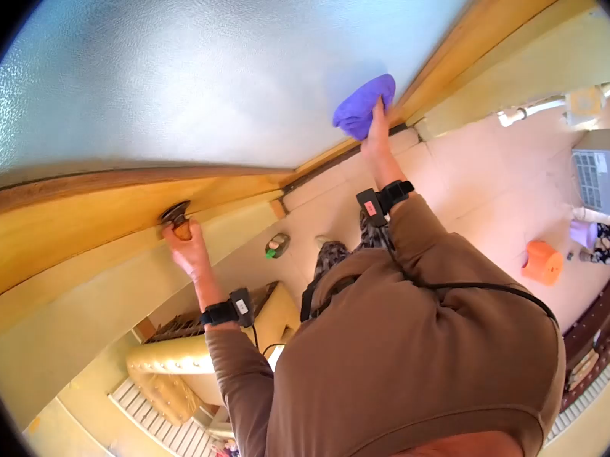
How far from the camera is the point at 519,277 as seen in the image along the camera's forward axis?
108.9 centimetres

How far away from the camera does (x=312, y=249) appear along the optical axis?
1.30 m

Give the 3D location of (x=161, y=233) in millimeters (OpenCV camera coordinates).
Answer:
(-268, 8, 380)

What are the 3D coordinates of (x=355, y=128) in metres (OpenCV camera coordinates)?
(0.095, -0.194, 0.420)

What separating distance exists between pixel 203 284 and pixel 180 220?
0.421ft

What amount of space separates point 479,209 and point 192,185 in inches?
53.08

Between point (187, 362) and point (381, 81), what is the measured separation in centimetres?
119.5

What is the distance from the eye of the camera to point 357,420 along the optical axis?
0.14m

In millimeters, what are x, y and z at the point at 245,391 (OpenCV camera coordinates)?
(-98, 254, 295)

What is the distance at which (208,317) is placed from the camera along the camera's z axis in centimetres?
36.4

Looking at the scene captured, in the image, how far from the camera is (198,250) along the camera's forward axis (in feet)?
1.25

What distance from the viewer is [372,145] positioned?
384mm

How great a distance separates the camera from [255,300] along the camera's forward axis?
120.1cm

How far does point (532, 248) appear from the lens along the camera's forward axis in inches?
39.80

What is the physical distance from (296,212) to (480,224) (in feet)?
3.53

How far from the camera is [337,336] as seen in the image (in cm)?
24.1
